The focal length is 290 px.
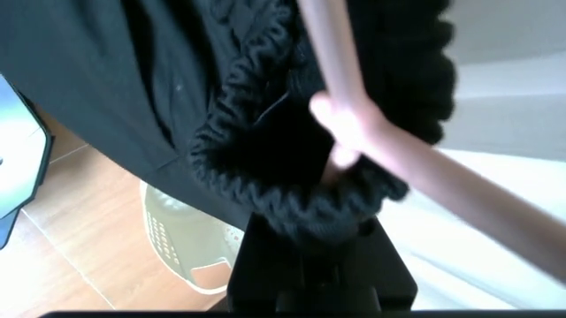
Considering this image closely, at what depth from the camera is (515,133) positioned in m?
0.42

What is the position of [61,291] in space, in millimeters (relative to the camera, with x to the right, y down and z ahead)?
(-771, 448, 981)

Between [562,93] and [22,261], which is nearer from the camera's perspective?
[562,93]

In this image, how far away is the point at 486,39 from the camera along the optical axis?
14.95 inches

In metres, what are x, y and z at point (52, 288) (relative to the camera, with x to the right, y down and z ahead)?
(-0.790, 0.433, 0.967)

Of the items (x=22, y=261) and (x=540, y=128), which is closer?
(x=540, y=128)

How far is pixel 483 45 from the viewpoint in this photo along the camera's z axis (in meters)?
0.39

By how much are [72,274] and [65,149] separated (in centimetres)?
44.5

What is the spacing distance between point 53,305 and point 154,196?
0.50 meters

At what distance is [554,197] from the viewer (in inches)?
16.73

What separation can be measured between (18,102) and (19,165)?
0.483 feet

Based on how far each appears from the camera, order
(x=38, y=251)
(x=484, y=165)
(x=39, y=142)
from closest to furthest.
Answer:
(x=484, y=165), (x=39, y=142), (x=38, y=251)

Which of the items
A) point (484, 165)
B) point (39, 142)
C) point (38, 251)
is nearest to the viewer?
point (484, 165)

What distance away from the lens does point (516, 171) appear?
17.64 inches

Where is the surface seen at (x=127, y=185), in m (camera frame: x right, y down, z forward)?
(-0.566, 0.086, 1.038)

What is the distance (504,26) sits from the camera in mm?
356

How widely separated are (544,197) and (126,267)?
4.074 ft

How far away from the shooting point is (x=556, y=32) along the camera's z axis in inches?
12.57

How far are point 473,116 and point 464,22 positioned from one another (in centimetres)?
14.9

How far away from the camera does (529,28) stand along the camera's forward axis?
33.7 cm

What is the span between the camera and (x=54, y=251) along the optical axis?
0.95m

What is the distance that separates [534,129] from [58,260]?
4.317ft

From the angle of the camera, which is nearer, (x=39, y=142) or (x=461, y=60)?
(x=461, y=60)
